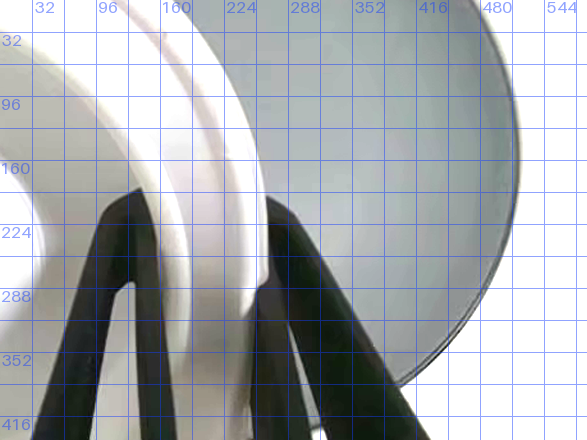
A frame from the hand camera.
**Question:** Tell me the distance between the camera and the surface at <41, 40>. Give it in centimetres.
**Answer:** 11.2 centimetres

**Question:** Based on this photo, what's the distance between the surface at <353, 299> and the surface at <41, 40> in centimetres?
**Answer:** 21.1 centimetres

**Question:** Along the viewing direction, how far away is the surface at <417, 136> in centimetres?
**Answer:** 32.9 centimetres

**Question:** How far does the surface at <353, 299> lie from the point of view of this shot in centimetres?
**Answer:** 30.9 centimetres

